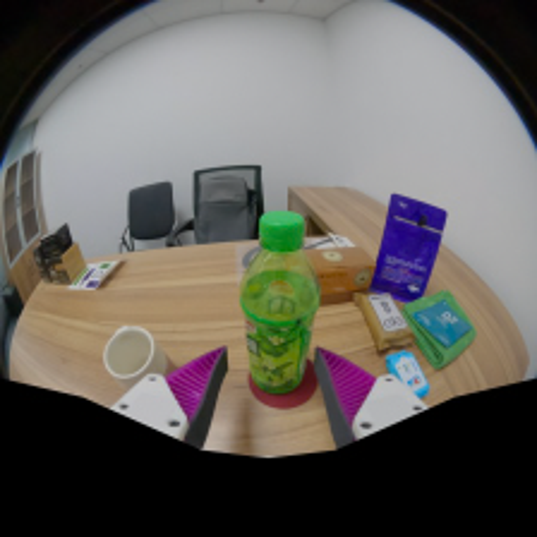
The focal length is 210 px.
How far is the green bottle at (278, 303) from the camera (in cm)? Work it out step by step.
Actual size ≈ 5.7 cm
Edge pixels: (240, 303), (317, 303)
Size in pixels = 317 - 240 = 77 px
Depth = focal length × actual size / size in pixels = 210 × 5.7 / 77 = 15.5 cm
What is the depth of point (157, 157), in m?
1.25
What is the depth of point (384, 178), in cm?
92.2
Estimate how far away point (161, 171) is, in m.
1.32
